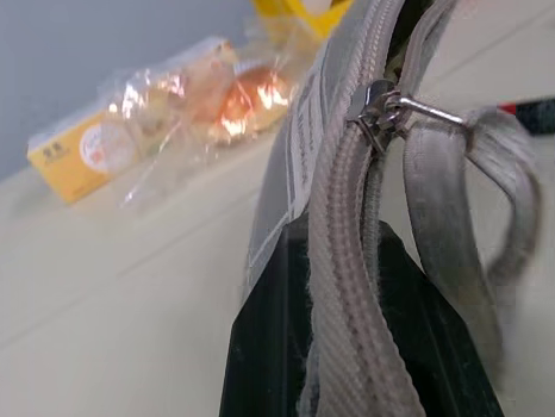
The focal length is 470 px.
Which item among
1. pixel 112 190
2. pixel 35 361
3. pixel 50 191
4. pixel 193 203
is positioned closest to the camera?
pixel 35 361

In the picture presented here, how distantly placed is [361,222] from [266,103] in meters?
0.312

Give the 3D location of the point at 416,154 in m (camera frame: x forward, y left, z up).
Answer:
(0.072, -0.021, 0.008)

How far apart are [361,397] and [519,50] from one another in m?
0.321

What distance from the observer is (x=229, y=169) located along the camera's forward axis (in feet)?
1.154

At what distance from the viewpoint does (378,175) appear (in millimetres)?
75

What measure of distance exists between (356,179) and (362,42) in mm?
36

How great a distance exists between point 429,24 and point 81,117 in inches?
14.98

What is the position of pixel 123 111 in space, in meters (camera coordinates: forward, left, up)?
(0.422, 0.139, 0.088)

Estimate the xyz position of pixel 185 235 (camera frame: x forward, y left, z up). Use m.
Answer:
(0.300, 0.058, -0.017)

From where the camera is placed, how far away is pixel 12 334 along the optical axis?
29.0cm

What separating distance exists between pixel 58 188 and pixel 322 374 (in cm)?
42.3

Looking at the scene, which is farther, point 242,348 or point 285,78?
point 285,78

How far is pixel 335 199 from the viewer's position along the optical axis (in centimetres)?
7.0

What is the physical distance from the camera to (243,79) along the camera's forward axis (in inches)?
14.61

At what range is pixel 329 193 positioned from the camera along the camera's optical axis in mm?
70

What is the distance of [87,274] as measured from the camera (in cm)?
31.2

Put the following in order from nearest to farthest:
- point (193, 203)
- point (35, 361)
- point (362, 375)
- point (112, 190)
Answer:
point (362, 375) → point (35, 361) → point (193, 203) → point (112, 190)

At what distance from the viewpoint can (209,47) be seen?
44.4 cm

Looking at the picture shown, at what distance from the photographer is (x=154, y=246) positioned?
30.6 centimetres

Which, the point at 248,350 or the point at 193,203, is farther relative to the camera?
the point at 193,203

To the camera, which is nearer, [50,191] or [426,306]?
[426,306]

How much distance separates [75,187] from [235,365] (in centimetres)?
41.2
